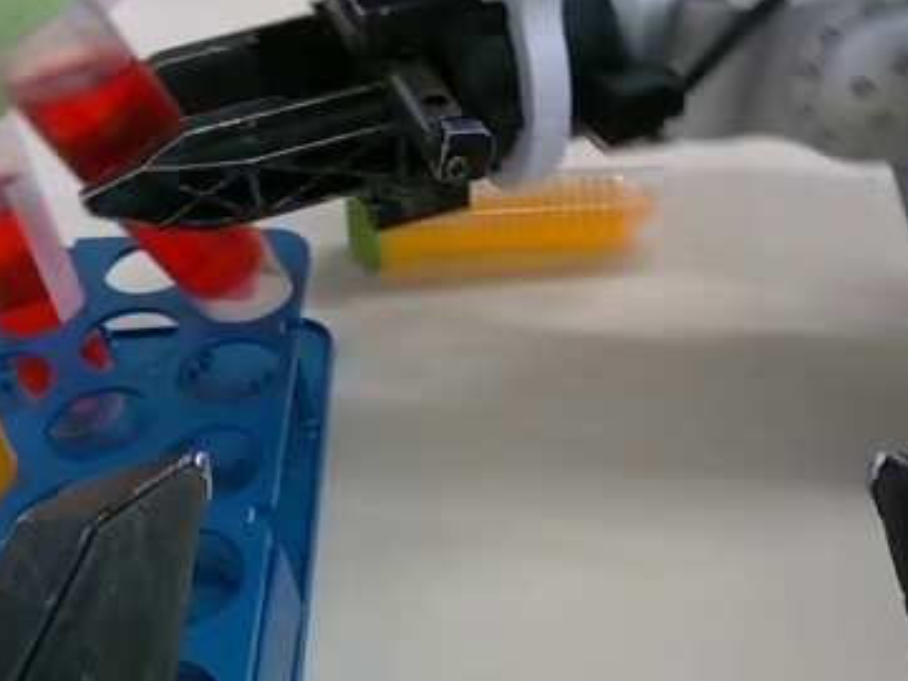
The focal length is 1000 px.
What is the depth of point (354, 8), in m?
0.241
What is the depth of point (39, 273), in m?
0.275
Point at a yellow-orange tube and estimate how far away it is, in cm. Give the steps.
Pixel: (503, 228)
Edges: (352, 243), (649, 218)
Span in the image = √((649 - 352)² + (243 - 218)²) = 298 px
Actual span ≈ 10.9 cm
Distance = focal length · actual span / span in the image = 1000 · 10.9 / 298 = 36.6 cm
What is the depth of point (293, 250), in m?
0.304
